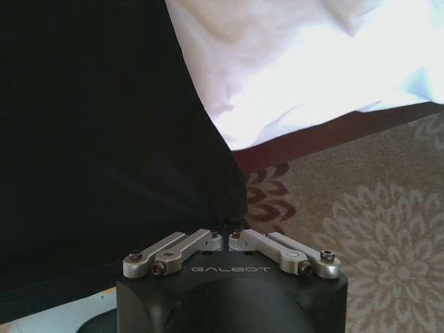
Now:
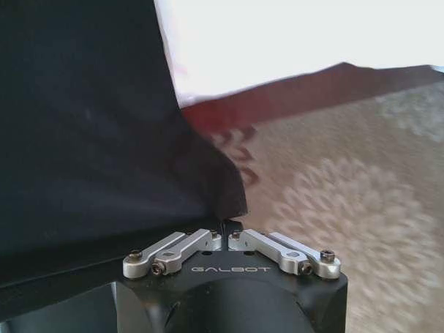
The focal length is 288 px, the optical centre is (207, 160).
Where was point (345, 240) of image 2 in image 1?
[390, 268]
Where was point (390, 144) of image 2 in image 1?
[429, 167]
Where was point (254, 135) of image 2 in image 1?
[288, 169]
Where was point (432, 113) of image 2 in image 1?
out of view
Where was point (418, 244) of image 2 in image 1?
out of view
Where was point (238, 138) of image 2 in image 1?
[272, 173]
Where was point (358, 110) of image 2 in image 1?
[390, 135]
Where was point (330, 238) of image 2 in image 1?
[375, 266]
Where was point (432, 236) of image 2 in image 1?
out of view
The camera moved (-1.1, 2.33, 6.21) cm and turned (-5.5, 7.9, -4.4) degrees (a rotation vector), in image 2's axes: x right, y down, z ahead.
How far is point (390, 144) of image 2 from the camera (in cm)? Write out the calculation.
In image 1: (429, 167)
Lens distortion: small
Without the rotation = (429, 167) rotated by (5.5, -7.9, 4.4) degrees = (371, 154)
Disparity in x = 371 - 390 = -19 px
Pixels from centre = 371 - 207 = 164 px
Depth = (focal length * move right - pixels from centre * move ahead) / disparity = (288 * (-1.1) - 164 * 6.21) / (-19) = (-316.8 - 1018.44) / (-19) = -1335.24 / (-19) = 70.3 cm
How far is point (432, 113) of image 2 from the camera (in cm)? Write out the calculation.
In image 1: out of view, so can't triangulate
Estimated depth ~ 70.5 cm
